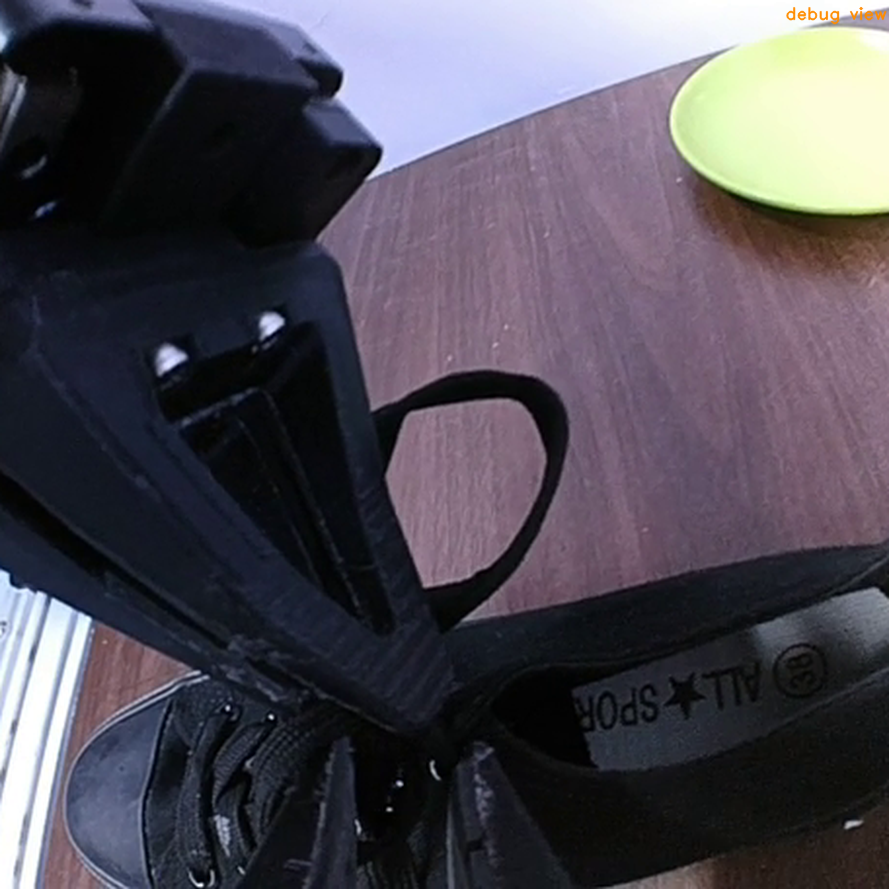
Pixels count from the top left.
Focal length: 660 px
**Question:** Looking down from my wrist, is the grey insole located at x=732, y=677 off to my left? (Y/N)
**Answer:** N

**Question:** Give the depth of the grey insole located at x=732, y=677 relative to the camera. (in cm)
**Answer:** 13.1

